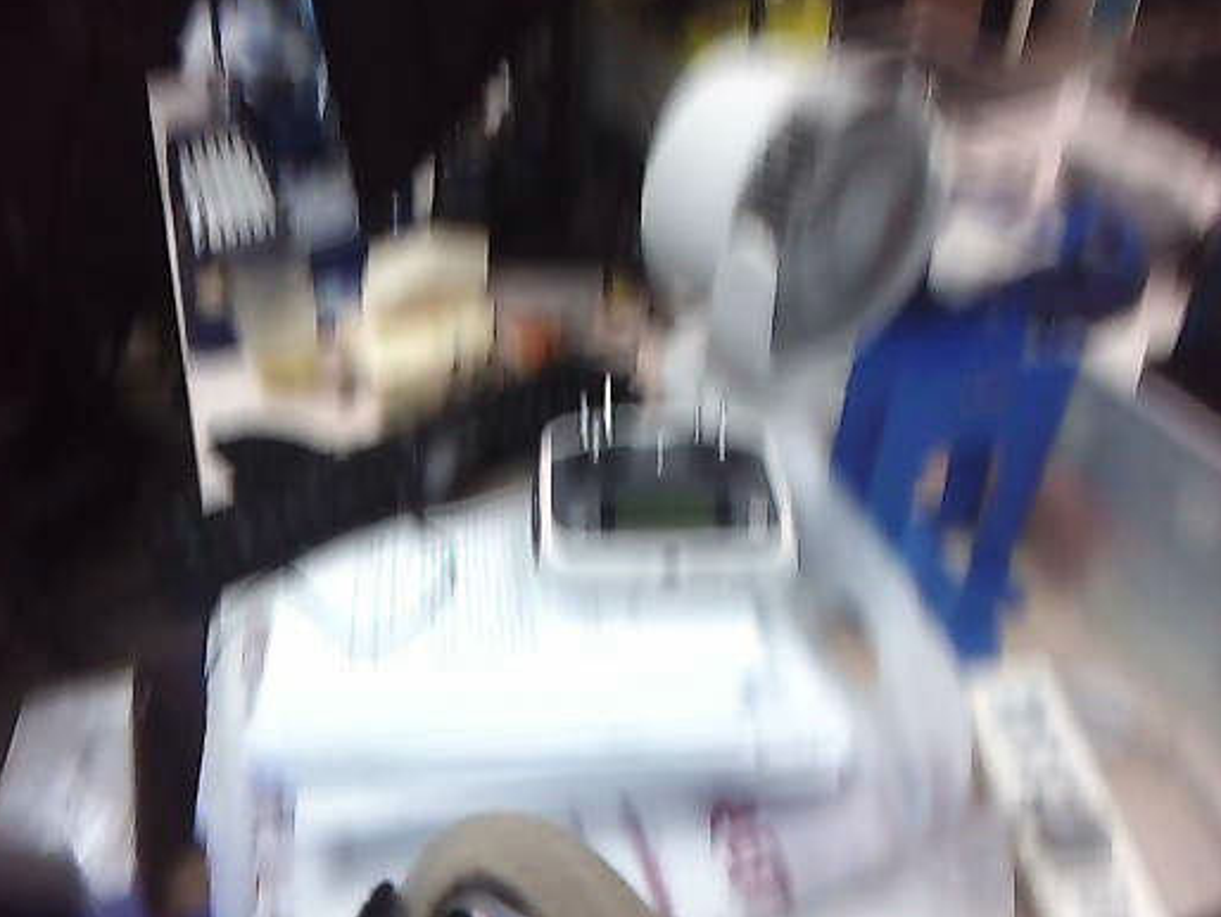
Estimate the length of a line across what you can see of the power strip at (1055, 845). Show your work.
Real size ≈ 6.6 cm
Endpoints: (1019, 862), (1120, 815)
Apparent size = √((1120 − 1019)² + (862 − 815)²) = 111 px
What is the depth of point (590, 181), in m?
1.24
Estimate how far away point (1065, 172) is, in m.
1.29
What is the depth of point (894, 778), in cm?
66.2
